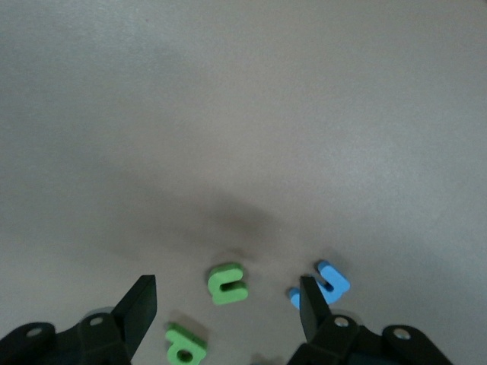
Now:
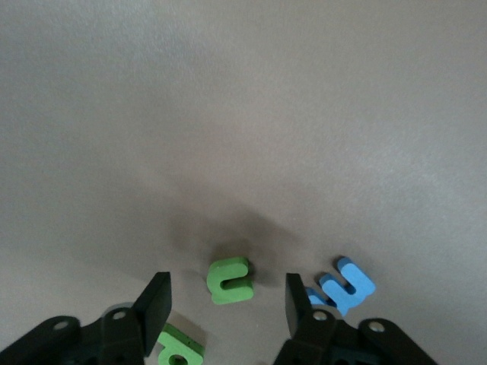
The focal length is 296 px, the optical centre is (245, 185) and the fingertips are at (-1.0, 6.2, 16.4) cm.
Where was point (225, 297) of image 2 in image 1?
[224, 298]
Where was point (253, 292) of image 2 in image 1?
[247, 293]
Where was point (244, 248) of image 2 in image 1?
[238, 253]
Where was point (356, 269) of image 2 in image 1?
[333, 270]
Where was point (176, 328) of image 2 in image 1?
[182, 326]
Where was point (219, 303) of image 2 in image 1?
[219, 304]
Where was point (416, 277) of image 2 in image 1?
[384, 276]
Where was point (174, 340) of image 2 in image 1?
[181, 336]
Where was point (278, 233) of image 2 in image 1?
[266, 241]
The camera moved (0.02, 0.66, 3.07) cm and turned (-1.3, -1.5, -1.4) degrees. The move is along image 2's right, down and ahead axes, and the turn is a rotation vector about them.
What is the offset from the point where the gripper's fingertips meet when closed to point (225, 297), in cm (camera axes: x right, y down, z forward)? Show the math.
In image 1: (224, 298)
Lens distortion: small
Without the rotation = (224, 298) rotated by (1.3, 1.5, 1.4) degrees = (229, 290)
Shift in y = 290 − 297 = -7 px, too small to triangulate
Estimated depth ≈ 16.4 cm
Right of the camera = (x − centre x) × depth ÷ focal length = (225 − 245) × 16.4 ÷ 296 = -1.1 cm
Down from the camera = (y − centre y) × depth ÷ focal length = (297 − 185) × 16.4 ÷ 296 = 6.2 cm
From the fingertips = (right, down, depth) − fingertips = (-1.1, 6.2, 16.4) − (-1.0, 6.2, 16.4) = (-0.1, 0.0, 0.0) cm
Between the fingers? yes
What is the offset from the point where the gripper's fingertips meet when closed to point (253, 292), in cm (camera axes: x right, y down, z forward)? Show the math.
In image 1: (247, 293)
Lens distortion: small
Without the rotation = (247, 293) rotated by (1.3, 1.5, 1.4) degrees = (252, 286)
Shift in y = 286 − 292 = -6 px, too small to triangulate
Estimated depth ≈ 16.5 cm
Right of the camera = (x − centre x) × depth ÷ focal length = (253 − 245) × 16.5 ÷ 296 = 0.4 cm
Down from the camera = (y − centre y) × depth ÷ focal length = (292 − 185) × 16.5 ÷ 296 = 6.0 cm
From the fingertips = (right, down, depth) − fingertips = (0.4, 6.0, 16.5) − (-1.0, 6.2, 16.4) = (1.4, -0.2, 0.1) cm
Between the fingers? yes
